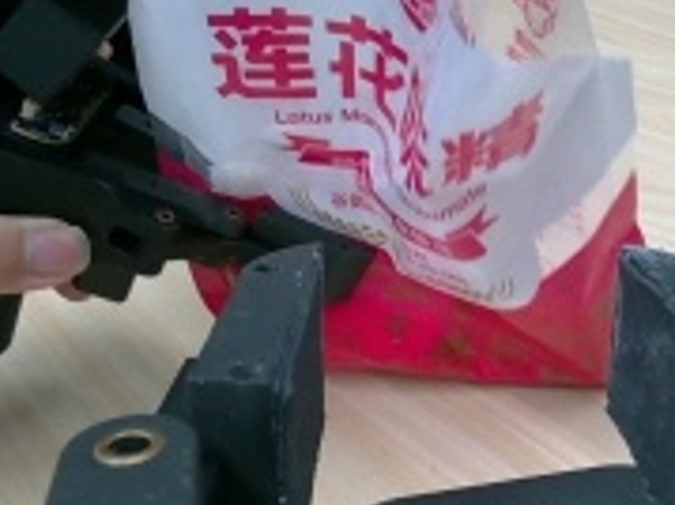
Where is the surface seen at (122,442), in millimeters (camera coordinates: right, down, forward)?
(-18, 16, 70)

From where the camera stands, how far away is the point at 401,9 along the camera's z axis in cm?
17.7

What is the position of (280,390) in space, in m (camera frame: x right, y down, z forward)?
(-0.005, 0.012, 0.072)

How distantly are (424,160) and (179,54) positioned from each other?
0.212 feet

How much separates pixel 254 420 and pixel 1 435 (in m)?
0.270

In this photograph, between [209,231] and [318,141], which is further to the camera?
[209,231]

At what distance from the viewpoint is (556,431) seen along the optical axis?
26.3cm

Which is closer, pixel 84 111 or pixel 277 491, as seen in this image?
pixel 277 491

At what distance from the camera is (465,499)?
154 mm

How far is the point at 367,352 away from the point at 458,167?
101 mm

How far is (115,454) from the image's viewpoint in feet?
0.225

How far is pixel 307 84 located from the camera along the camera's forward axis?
19.8 centimetres

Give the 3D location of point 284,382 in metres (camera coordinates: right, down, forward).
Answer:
(-0.005, 0.012, 0.074)

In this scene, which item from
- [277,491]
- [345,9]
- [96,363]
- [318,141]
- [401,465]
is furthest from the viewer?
[96,363]

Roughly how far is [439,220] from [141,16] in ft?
0.285

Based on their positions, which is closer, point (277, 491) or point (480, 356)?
point (277, 491)

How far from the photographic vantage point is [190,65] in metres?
0.203

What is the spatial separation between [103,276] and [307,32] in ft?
0.328

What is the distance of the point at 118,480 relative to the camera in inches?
2.56

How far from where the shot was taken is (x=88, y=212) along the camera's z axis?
0.744 ft

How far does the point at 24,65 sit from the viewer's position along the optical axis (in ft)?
0.700

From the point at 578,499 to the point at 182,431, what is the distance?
103mm

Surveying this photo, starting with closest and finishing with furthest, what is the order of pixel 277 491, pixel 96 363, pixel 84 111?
pixel 277 491 → pixel 84 111 → pixel 96 363
